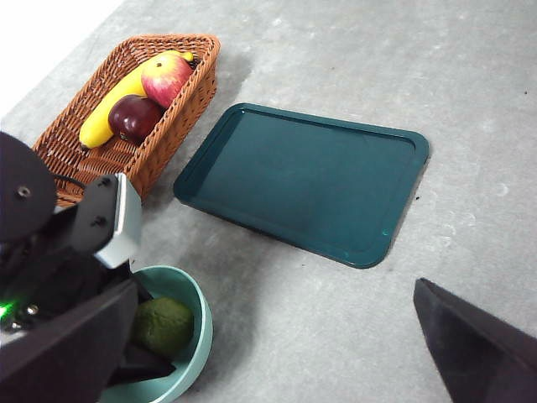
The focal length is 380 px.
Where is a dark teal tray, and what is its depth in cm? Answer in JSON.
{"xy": [321, 184], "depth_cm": 40.4}
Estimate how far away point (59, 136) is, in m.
0.525
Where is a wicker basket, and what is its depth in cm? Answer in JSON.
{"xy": [143, 163], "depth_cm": 42.3}
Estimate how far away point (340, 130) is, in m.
0.437
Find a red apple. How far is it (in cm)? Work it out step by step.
Location: (166, 73)
Endpoints: (149, 98), (180, 53)
Span in pixels = sqrt((180 - 149)^2 + (98 - 53)^2) = 55 px
Physical span: about 7.2 cm
Distance = focal length * physical span / span in pixels = 380 * 7.2 / 55 = 49.7 cm
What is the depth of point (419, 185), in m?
0.374
